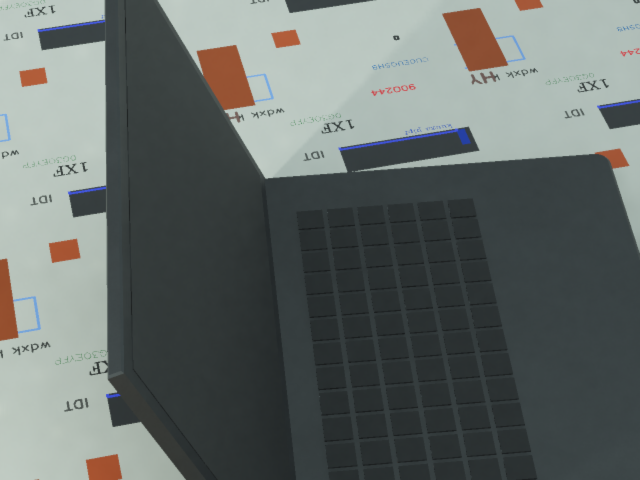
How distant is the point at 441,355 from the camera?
1.023m

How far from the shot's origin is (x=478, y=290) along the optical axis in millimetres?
1059

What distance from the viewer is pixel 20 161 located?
1172 millimetres

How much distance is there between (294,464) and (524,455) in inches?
4.92

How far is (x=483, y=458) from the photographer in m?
0.967

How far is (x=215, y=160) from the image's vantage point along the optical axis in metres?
1.033

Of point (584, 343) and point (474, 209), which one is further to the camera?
point (474, 209)

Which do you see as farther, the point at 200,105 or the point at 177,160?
the point at 200,105

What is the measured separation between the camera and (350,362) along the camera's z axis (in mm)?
1020

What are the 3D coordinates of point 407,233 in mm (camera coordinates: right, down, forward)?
(54, -4, 1096)

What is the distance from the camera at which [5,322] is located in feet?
3.494

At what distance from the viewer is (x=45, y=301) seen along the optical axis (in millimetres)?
1077

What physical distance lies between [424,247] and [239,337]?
18.2 cm

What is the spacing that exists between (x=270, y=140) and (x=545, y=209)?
194mm

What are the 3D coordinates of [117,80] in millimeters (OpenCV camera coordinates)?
(-103, -81, 906)

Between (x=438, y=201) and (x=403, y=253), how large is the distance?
0.052 m

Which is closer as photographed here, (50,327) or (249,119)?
(50,327)
